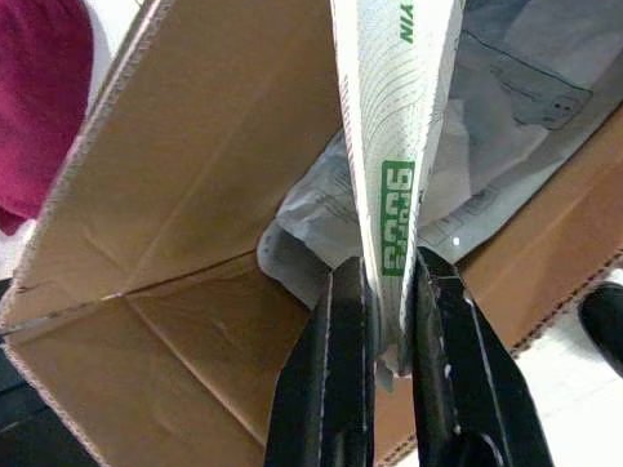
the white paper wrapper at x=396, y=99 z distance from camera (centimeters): 7.6
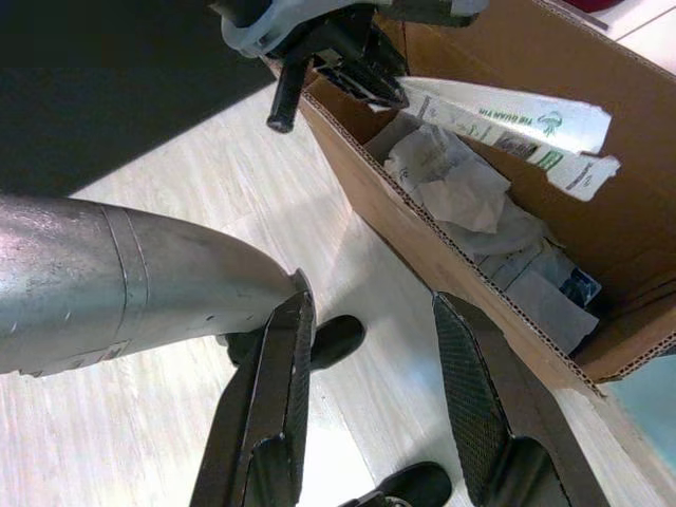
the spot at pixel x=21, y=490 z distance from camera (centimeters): 67.7
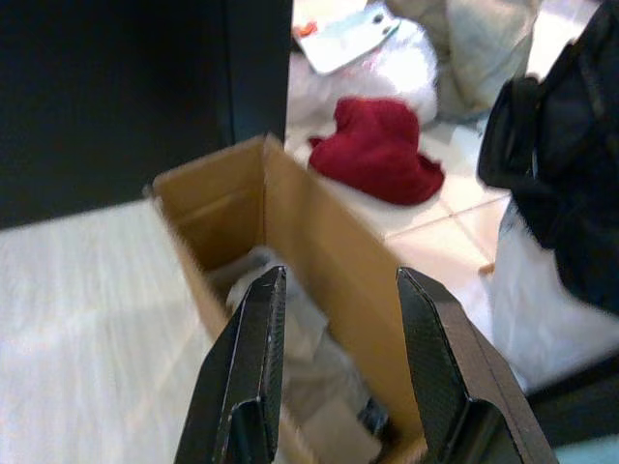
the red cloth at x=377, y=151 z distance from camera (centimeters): 99.0
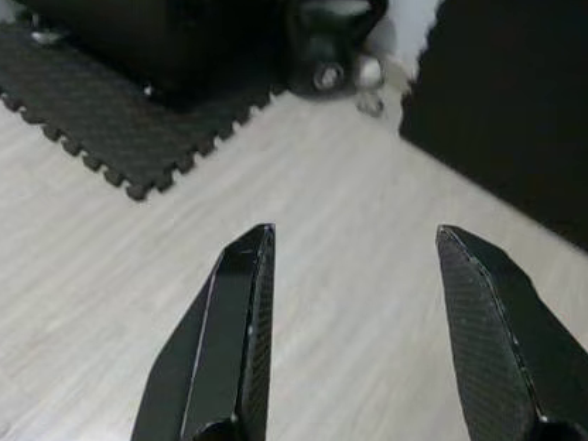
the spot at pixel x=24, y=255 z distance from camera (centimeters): 88.6
